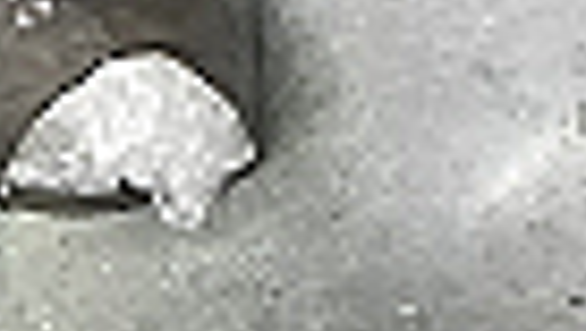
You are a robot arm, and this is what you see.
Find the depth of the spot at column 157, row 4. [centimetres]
58.2 centimetres

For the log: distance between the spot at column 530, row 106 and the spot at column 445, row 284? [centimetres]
16.2 centimetres

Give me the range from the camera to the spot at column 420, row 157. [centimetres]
68.7 centimetres

